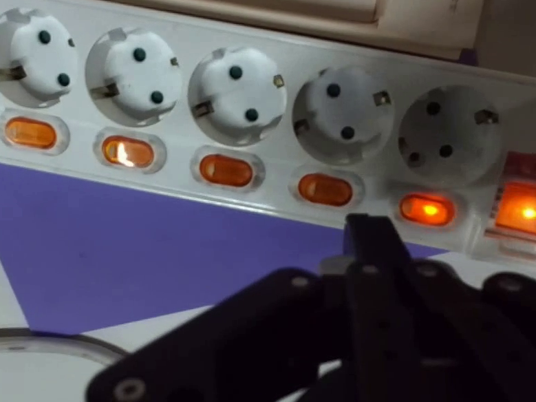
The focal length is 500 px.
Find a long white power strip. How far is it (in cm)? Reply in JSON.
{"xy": [250, 32], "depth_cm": 19.9}
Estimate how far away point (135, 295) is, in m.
0.28
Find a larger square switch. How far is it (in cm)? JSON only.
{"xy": [529, 210], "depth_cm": 20.9}
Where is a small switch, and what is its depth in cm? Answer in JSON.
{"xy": [425, 210], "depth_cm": 21.2}
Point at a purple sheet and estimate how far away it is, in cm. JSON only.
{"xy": [126, 245], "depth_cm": 26.9}
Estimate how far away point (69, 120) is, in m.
0.21
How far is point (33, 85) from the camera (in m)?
0.23
